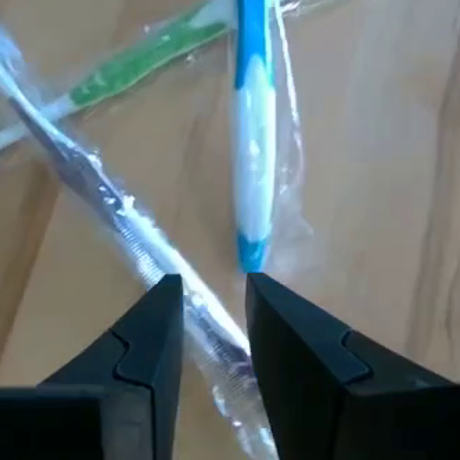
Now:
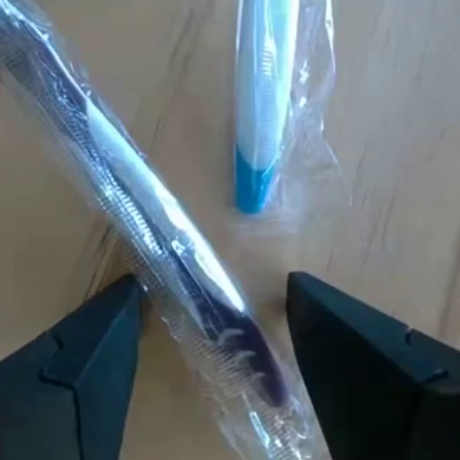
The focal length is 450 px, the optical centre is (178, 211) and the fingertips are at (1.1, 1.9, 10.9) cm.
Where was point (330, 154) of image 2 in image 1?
[308, 228]
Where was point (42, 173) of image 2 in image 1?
[95, 255]
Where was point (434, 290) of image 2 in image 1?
[401, 323]
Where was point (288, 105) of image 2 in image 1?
[273, 192]
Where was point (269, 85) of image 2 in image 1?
[257, 178]
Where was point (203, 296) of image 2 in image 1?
[217, 338]
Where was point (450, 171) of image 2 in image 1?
[406, 230]
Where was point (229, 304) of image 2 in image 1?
[236, 343]
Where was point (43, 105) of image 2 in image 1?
[93, 207]
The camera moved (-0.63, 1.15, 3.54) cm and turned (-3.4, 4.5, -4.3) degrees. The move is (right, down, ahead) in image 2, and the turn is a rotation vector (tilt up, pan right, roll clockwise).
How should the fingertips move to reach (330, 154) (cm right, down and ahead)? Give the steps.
In image 1: (308, 228)
Lens distortion: small
With the camera's turn undone = (308, 228) rotated by (3.4, -4.5, 4.3) degrees = (270, 209)
Parallax in x = 270 - 330 = -60 px
Pixels from centre = 270 - 178 = 92 px
Depth = (focal length × move right - pixels from centre × move ahead) / parallax = (450 × (-0.63) - 92 × 3.54) / (-60) = (-283.5 - 325.68) / (-60) = -609.18 / (-60) = 10.2 cm
Right of the camera = (x - centre x) × depth / focal length = (330 - 178) × 10.2 / 450 = 3.4 cm
Down from the camera = (y - centre y) × depth / focal length = (154 - 211) × 10.2 / 450 = -1.3 cm
From the fingertips = (right, down, depth) - fingertips = (3.4, -1.3, 10.2) - (1.1, 1.9, 10.9) = (2.3, -3.2, -0.7) cm
Between the fingers? no
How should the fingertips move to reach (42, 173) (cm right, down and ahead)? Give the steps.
In image 1: (95, 255)
Lens distortion: small
With the camera's turn undone = (95, 255) rotated by (3.4, -4.5, 4.3) degrees = (56, 221)
Parallax in y = 221 - 173 = 48 px
Pixels from centre = 221 - 211 = 10 px
Depth = (focal length × move down - pixels from centre × move ahead) / parallax = (450 × 1.15 - 10 × 3.54) / 48 = (517.5 - 35.4) / 48 = 482.1 / 48 = 10.0 cm
Right of the camera = (x - centre x) × depth / focal length = (42 - 178) × 10.0 / 450 = -3.0 cm
Down from the camera = (y - centre y) × depth / focal length = (173 - 211) × 10.0 / 450 = -0.8 cm
From the fingertips = (right, down, depth) - fingertips = (-3.0, -0.8, 10.0) - (1.1, 1.9, 10.9) = (-4.1, -2.7, -0.9) cm
Between the fingers? no
